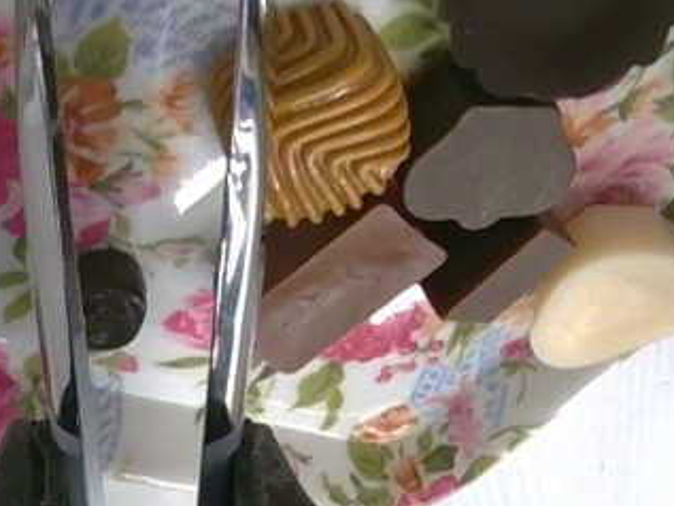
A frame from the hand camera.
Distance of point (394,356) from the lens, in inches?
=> It's about 8.0 in away.
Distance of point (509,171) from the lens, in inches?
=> It's about 5.8 in away.
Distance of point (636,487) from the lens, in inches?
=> It's about 11.5 in away.
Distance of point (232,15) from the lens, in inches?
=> It's about 5.2 in away.
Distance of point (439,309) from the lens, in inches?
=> It's about 6.5 in away.
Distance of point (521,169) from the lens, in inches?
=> It's about 5.8 in away.
